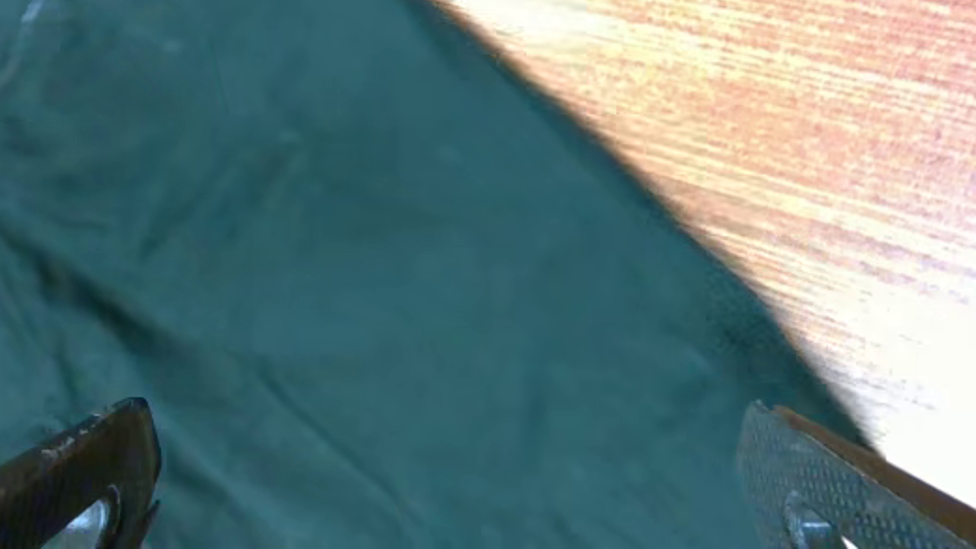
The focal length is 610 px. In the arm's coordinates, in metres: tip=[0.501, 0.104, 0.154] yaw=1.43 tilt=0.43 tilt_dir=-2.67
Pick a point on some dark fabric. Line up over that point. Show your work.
Dark fabric: at (238, 208)
Going straight down, the gripper lands at: (563, 266)
Gap right in the picture ≈ -0.155 m
Gap up in the picture ≈ 0.018 m
Picture right, in the arm's axes = (cos(yaw), sin(yaw)) = (cos(1.43), sin(1.43)) = (0.140, 0.990)
Picture up, in the arm's axes = (-sin(yaw), cos(yaw)) = (-0.990, 0.140)
Move = gap right × picture right + gap up × picture up = -0.155 × (0.140, 0.990) + 0.018 × (-0.990, 0.140) = (-0.040, -0.151) m
Goal = tip + move = (0.501, 0.104) + (-0.040, -0.151) = (0.461, -0.047) m
Length of the move = √((-0.040)² + (-0.151)²) = 0.156 m
Already lined up (within 0.02 m)? 0.156 ≥ 0.02, so no
